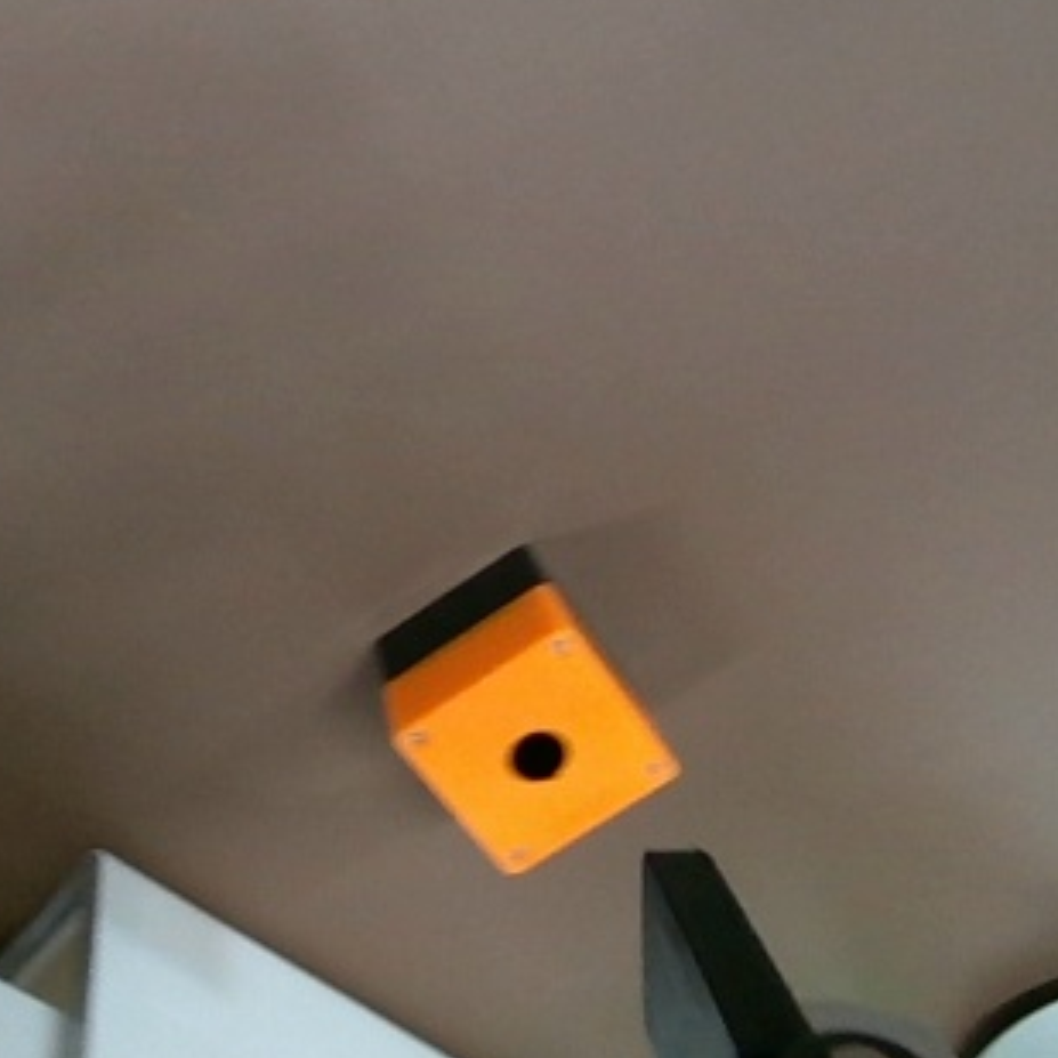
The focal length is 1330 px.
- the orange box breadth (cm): 8
